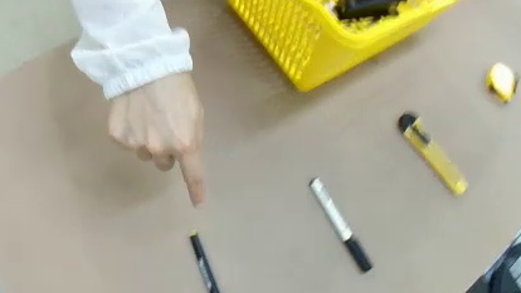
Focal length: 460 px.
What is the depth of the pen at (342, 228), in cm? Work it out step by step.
True span ≈ 13.7 cm
Endpoints: (312, 179), (368, 270)
Span in pixels = √((368 − 312)² + (270 − 179)²) = 107 px
Depth = focal length × true span ÷ span in pixels = 460 × 13.7 ÷ 107 = 58.9 cm
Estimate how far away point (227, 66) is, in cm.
61.0
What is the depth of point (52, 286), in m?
0.486
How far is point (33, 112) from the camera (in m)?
0.539
